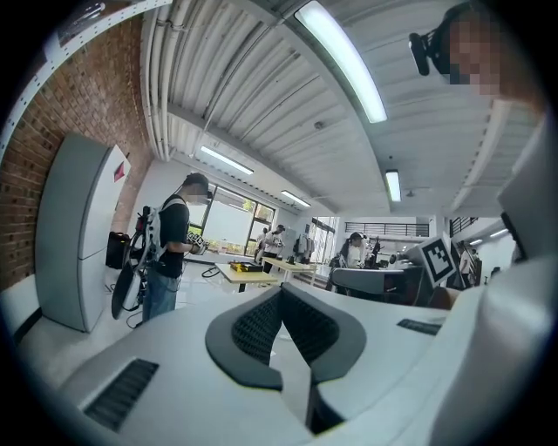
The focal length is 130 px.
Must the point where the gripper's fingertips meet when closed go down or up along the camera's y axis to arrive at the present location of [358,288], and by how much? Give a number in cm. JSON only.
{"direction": "down", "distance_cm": 3.5}

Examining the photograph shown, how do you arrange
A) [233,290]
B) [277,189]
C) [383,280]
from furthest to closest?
[277,189], [233,290], [383,280]

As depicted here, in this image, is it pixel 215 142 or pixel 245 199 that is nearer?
pixel 215 142

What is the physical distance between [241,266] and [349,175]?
270.1cm

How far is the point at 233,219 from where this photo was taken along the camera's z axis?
4.384 m

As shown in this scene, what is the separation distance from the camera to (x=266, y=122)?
174.4cm

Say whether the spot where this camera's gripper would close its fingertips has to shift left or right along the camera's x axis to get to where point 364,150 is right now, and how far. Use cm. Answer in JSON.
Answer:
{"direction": "right", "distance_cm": 135.3}

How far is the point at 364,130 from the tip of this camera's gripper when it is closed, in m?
1.938

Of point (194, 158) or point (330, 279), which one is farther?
point (194, 158)

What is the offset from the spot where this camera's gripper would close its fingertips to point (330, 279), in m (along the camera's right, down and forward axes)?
(0.064, 0.030, 0.063)

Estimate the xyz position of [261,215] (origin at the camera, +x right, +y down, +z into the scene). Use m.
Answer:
(-0.742, -0.215, 5.036)

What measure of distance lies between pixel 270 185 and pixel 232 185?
1.287 metres

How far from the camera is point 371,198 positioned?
3204 mm

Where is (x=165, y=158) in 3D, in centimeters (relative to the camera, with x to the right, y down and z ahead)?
(-295.5, -160.1, 255.7)

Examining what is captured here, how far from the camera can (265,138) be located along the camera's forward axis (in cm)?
211.9

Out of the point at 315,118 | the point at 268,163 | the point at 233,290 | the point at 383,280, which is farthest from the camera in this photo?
the point at 268,163

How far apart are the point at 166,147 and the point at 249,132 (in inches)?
72.37

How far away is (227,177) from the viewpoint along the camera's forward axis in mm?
3876

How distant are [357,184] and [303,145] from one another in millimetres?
1628

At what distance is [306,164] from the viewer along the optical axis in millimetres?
2613

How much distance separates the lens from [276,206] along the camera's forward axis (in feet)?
17.419

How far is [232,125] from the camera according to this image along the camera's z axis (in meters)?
1.871

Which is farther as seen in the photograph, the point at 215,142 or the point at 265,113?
the point at 215,142

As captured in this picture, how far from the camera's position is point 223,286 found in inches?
95.91

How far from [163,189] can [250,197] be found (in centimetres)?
277.9

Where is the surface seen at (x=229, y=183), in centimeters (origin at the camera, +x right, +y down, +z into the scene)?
(-162.2, -121.4, 398.5)

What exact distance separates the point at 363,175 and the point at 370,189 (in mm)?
655
